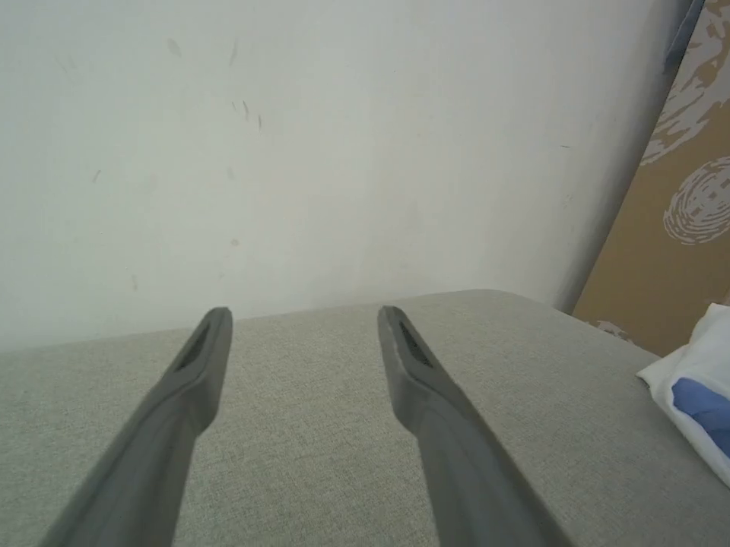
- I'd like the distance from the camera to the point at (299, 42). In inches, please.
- ~15.7 in
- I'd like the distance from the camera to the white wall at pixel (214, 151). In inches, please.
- ~15.7 in
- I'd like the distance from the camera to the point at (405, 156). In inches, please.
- ~21.8 in
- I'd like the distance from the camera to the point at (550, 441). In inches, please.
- ~9.7 in
